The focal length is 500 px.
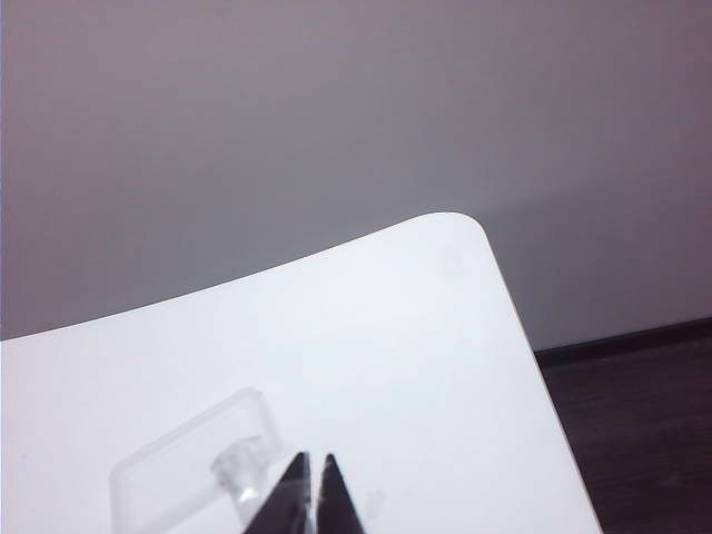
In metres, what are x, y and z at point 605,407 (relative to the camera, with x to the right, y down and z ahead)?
(0.501, 0.293, 1.046)

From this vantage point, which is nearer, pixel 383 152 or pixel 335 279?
pixel 335 279

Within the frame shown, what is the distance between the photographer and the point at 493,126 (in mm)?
715

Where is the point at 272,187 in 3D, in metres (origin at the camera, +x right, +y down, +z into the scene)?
(-0.138, -0.119, 0.775)

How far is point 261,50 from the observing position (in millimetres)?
636

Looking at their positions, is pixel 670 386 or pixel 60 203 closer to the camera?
pixel 60 203

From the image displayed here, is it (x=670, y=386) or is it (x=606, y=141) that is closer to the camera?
(x=606, y=141)

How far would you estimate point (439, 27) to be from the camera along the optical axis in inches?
24.62

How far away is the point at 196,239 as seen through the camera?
84.1 centimetres

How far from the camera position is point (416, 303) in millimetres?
401

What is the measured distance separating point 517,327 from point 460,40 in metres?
0.43

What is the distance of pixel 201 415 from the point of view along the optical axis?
0.38 metres

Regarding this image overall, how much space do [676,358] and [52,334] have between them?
1133mm

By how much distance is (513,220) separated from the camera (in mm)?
829

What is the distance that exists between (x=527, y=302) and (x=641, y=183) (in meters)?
0.29

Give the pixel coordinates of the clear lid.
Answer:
(190, 473)

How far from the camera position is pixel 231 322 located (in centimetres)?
45.1

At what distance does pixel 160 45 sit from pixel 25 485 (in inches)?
19.75
